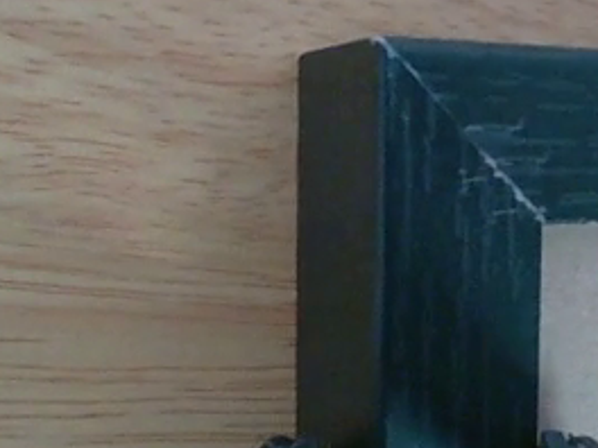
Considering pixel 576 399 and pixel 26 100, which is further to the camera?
pixel 576 399

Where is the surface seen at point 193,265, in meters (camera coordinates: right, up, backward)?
(-0.012, -0.005, -0.104)

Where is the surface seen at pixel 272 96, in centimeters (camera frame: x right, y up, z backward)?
(-0.3, 1.5, -10.4)

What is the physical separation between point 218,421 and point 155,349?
0.01 metres

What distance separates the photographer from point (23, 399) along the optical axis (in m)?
0.10

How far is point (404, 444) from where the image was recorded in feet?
0.28

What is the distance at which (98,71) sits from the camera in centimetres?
9.8

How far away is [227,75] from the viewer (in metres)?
0.10

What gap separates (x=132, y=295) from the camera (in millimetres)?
102

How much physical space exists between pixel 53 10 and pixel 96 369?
39 mm

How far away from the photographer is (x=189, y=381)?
105mm

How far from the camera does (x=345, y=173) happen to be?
3.59 inches

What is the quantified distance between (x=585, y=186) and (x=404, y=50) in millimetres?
24

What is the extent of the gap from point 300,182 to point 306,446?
3.0 cm

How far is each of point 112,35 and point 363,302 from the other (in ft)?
0.13

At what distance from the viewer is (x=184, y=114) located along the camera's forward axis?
10.1 centimetres

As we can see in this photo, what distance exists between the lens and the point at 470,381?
0.288 feet

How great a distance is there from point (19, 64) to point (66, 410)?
37mm

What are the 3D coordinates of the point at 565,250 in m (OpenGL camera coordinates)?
(0.035, -0.003, -0.113)
